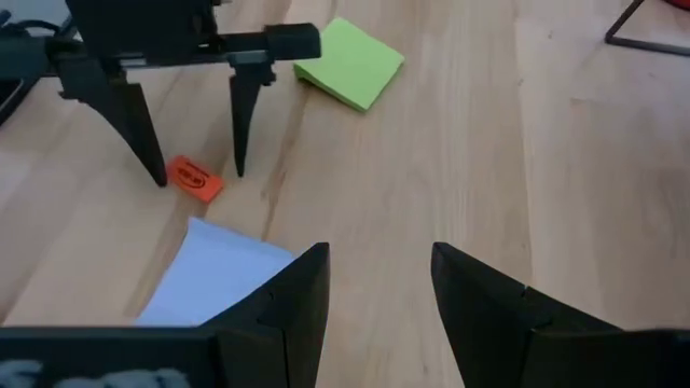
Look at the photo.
**Question:** Work out how far point (x=52, y=165) is from the camera's viewpoint. Use a full sentence.
**Answer:** From the lens, point (x=52, y=165) is about 263 mm away.

**Question:** Work out how far point (x=380, y=181) is from the camera's viewpoint. Use a full sentence.
**Answer:** From the lens, point (x=380, y=181) is about 270 mm away.

**Question:** Work out how far point (x=494, y=175) is from the camera's viewpoint. Use a full sentence.
**Answer:** From the lens, point (x=494, y=175) is about 277 mm away.

**Question:** Work out how far point (x=576, y=60) is from the camera's viewpoint. Use a full sentence.
**Answer:** From the lens, point (x=576, y=60) is about 342 mm away.

**Question:** Work out how far point (x=589, y=203) is from the camera's viewpoint. Use a full sentence.
**Answer:** From the lens, point (x=589, y=203) is about 269 mm away.

**Question:** Work out how far point (x=493, y=179) is from the camera's viewpoint. Use a full sentence.
**Answer:** From the lens, point (x=493, y=179) is about 275 mm away.

**Question:** distance camera point (x=104, y=281)
Use a full sentence.
**Answer:** Looking through the camera, point (x=104, y=281) is about 226 mm away.

